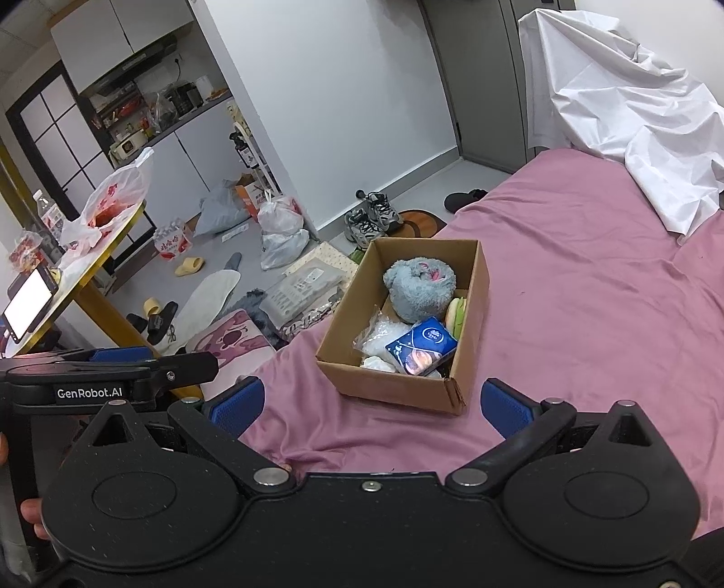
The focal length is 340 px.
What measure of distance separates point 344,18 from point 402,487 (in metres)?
1.456

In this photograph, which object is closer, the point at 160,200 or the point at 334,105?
the point at 334,105

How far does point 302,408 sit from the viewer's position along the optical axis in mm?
402

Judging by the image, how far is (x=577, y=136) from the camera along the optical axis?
1.872 ft

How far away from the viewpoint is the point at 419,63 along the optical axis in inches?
48.73

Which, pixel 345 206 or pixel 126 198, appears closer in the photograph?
pixel 126 198

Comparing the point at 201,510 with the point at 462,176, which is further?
the point at 462,176

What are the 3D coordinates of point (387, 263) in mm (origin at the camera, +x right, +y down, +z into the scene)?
(21, -49, 464)

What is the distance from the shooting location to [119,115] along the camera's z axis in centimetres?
165.6

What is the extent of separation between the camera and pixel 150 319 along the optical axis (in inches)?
54.88

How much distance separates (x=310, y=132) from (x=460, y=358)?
1.173 meters

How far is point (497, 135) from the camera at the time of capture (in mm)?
1328

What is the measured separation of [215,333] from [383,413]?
940 millimetres

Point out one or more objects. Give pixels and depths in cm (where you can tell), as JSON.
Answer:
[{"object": "white sheet", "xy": [634, 121], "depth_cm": 51.1}, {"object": "grey-blue plush toy", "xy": [418, 284], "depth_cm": 39.5}, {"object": "pink bed", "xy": [588, 308], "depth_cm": 36.1}, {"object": "clear plastic bag", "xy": [378, 337]}, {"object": "yellow-edged table", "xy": [91, 253], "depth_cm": 47.4}, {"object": "brown cardboard box", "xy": [343, 326], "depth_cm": 39.0}]

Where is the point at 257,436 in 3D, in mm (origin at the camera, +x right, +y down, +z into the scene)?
(-146, 176, 389)

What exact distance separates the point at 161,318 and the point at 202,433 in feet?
5.328

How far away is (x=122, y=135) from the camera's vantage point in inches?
68.00

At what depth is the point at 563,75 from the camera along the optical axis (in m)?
0.547
